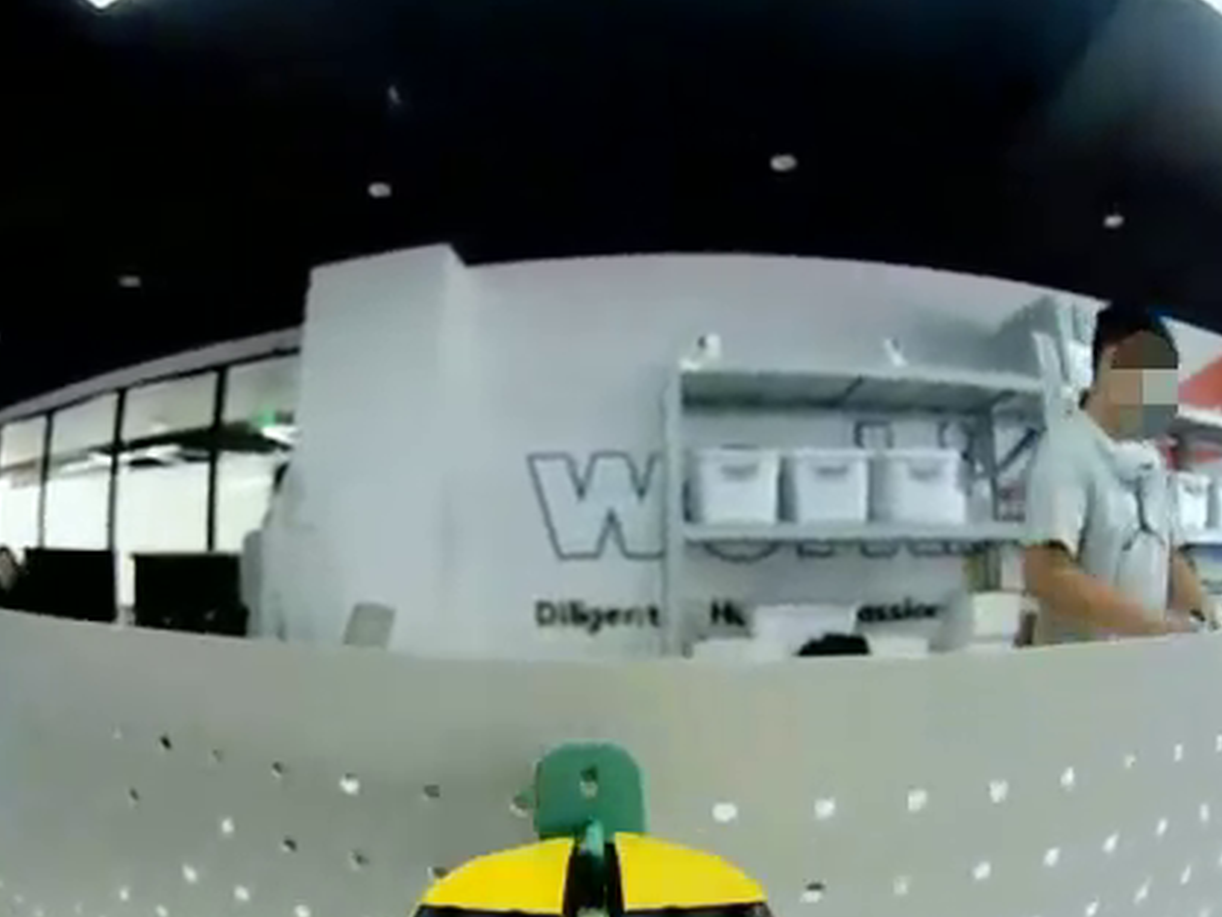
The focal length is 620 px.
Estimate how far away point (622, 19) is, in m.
1.347
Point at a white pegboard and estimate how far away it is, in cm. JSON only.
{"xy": [959, 851], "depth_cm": 13.4}
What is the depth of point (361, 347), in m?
2.565
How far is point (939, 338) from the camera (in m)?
2.454
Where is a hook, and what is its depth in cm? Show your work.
Pixel: (587, 789)
Opposite edges: (531, 792), (643, 792)
Span in pixels = 643 - 531 = 112 px
True span ≈ 2.5 cm
Distance from the camera = focal length · true span / span in pixels = 620 · 2.5 / 112 = 13.8 cm
